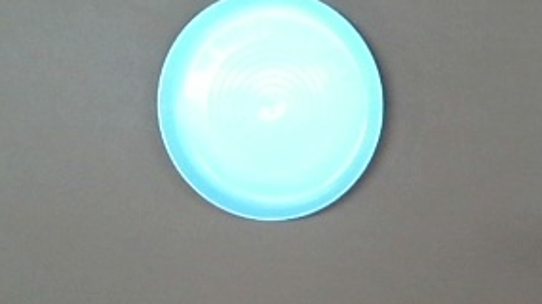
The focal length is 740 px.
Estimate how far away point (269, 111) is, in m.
0.61
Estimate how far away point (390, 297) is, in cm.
63.7
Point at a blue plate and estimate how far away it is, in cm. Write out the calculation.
Position in the image: (269, 92)
Edge pixels: (156, 104), (381, 104)
Size in the image = 381 - 156 = 225 px
True size ~ 18.4 cm
Depth = focal length * true size / size in the image = 740 * 18.4 / 225 = 60.5 cm
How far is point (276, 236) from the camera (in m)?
0.63
